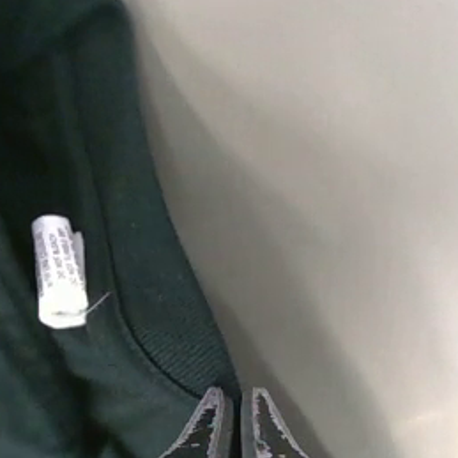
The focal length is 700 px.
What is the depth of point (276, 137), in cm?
17.7
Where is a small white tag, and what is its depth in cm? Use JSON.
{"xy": [62, 280], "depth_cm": 16.6}
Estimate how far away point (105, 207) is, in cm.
17.1
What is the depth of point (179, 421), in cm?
17.5
